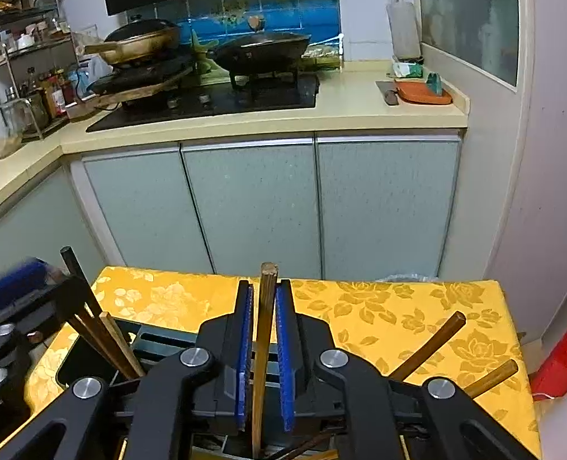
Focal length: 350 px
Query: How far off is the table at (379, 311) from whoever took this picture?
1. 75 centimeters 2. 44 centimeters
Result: 2.
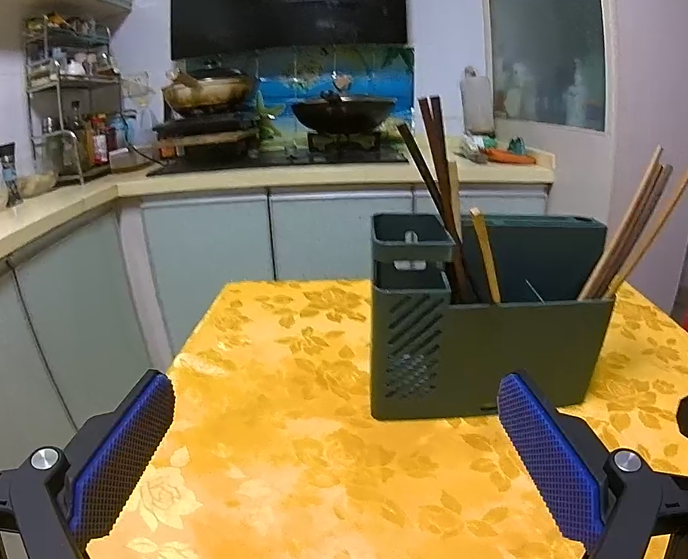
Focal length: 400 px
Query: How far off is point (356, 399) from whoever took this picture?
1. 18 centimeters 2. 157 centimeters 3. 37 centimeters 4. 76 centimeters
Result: 3.
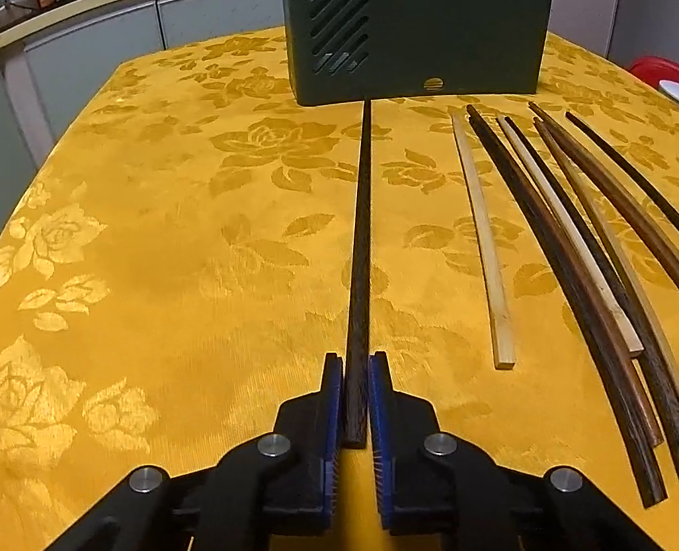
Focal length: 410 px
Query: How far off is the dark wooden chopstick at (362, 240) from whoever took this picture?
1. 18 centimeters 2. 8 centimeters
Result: 1.
